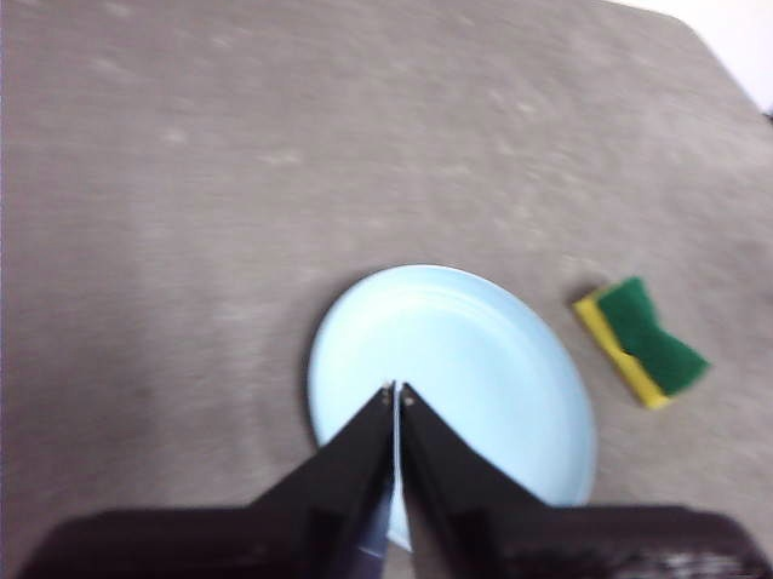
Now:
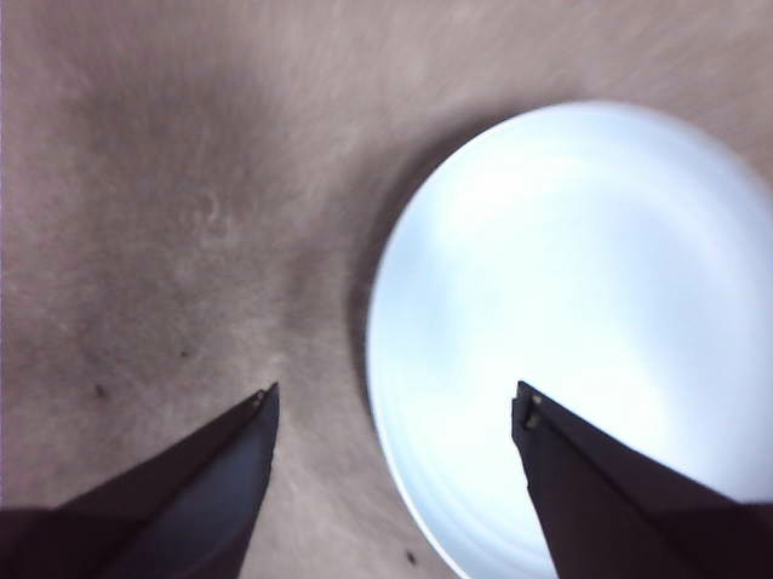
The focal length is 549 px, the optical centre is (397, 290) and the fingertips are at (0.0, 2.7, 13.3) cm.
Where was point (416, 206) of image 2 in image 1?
[346, 302]
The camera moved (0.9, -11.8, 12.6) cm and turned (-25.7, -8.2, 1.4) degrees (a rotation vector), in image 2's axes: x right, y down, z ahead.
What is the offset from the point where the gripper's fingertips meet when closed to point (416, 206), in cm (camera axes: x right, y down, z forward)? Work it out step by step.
Match in image 1: (346, 302)
Lens distortion: small
Without the rotation = (346, 302) rotated by (25.7, 8.2, -1.4) degrees = (422, 41)
Disparity in y = 41 - 206 = -165 px
Pixels from centre = 41 - 290 = -249 px
Depth = (focal length * move down - pixels from centre * move ahead) / disparity = (549 * (-11.8) - (-249) * 12.6) / (-165) = (-6478.2 - (-3137.4)) / (-165) = -3340.8 / (-165) = 20.2 cm
Right of the camera = (x - centre x) * depth / focal length = (416 - 397) * 20.2 / 549 = 0.7 cm
Down from the camera = (y - centre y) * depth / focal length = (206 - 290) * 20.2 / 549 = -3.1 cm
Offset = (right, down, depth) - fingertips = (0.7, -3.1, 20.2) - (0.0, 2.7, 13.3) = (0.7, -5.8, 6.9) cm
Between the fingers? no
